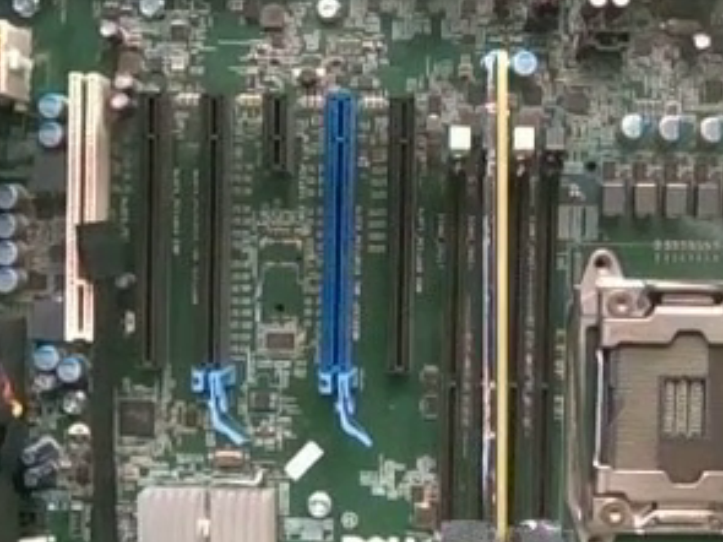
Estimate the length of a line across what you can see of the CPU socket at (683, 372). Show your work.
Actual size ≈ 8.3 cm
Edges: (681, 532), (685, 282)
Size in pixels = sqrt((685 - 681)^2 + (532 - 282)^2) = 250 px
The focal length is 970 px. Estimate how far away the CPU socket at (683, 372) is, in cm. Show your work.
Depth = focal length * actual size / size in pixels = 970 * 8.3 / 250 = 32.2 cm
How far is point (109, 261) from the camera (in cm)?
30.3
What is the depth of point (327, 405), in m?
0.32
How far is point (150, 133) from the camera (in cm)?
31.3
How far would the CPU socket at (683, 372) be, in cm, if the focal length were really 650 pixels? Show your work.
Depth = focal length * actual size / size in pixels = 650 * 8.3 / 250 = 21.6 cm
